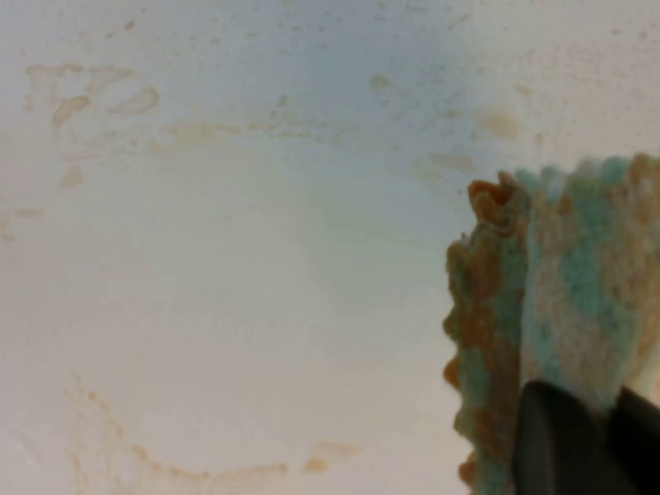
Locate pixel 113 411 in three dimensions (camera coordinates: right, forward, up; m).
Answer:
(-0.082, 0.247, -0.062)

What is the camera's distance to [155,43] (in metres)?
0.303

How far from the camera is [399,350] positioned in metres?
0.252

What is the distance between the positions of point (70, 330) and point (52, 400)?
0.028m

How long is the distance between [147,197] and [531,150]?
173 mm

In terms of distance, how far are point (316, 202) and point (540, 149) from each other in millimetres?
104

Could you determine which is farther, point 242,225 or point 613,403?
point 242,225

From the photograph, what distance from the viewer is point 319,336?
25.6 centimetres

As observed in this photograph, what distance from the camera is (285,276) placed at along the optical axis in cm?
26.6

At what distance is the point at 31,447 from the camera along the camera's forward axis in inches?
9.56

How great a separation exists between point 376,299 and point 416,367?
0.033m

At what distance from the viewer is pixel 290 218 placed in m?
0.276

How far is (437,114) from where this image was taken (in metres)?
0.288

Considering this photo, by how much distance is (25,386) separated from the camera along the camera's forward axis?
9.89 inches

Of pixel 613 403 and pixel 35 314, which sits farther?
pixel 35 314

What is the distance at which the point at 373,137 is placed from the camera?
0.286 meters

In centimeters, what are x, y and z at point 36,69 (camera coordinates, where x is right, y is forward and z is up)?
(-13.7, 30.2, 8.9)

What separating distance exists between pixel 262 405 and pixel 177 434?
3.4 cm

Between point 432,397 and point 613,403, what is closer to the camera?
point 613,403

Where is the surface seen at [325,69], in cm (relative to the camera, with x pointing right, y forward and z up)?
(0.2, 29.8, 8.8)

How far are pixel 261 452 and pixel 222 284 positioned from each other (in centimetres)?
7.1
